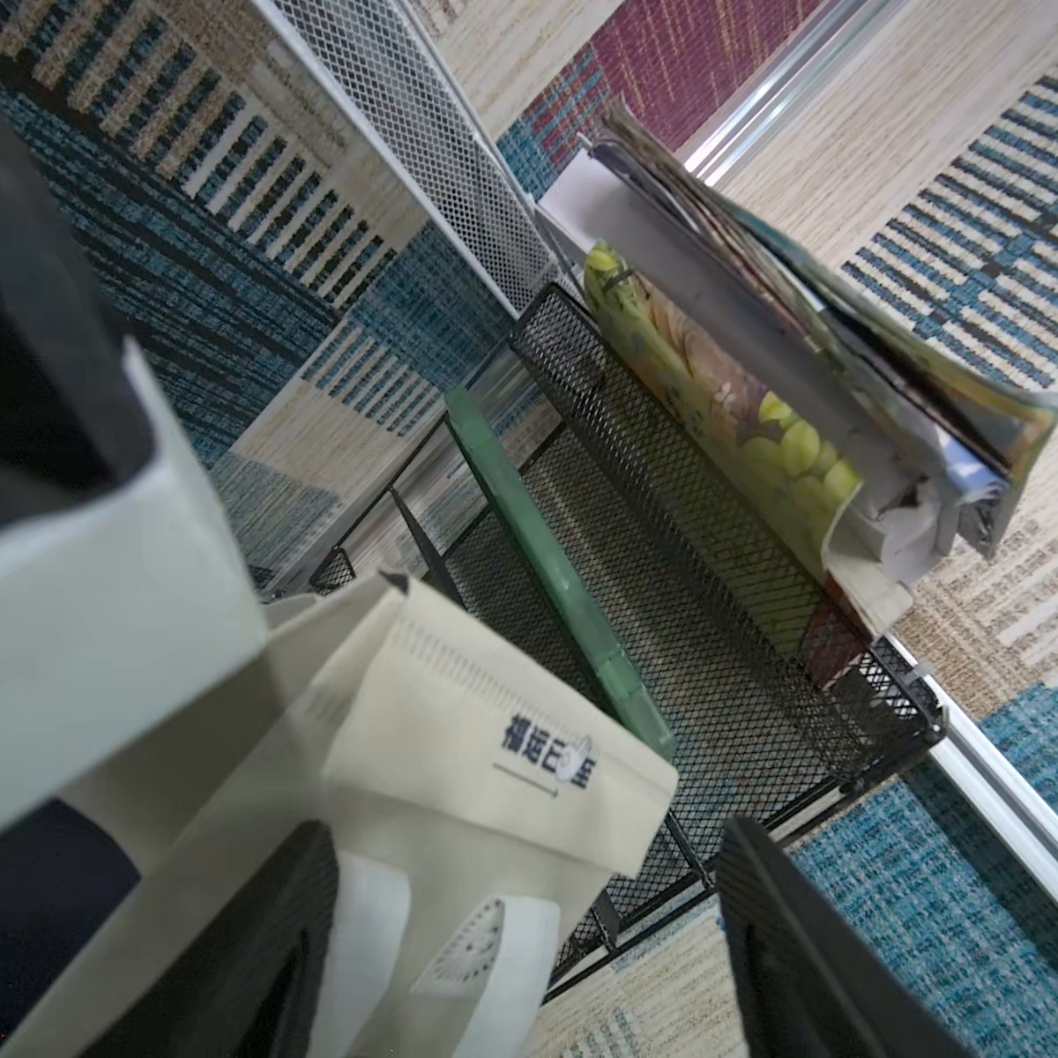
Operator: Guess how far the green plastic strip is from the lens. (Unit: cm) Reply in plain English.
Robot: Estimated at 31.0 cm.
